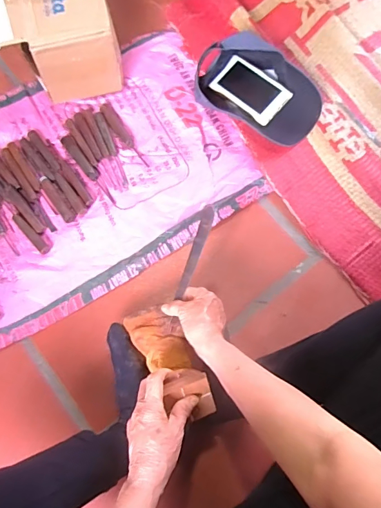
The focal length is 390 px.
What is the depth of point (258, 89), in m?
0.779
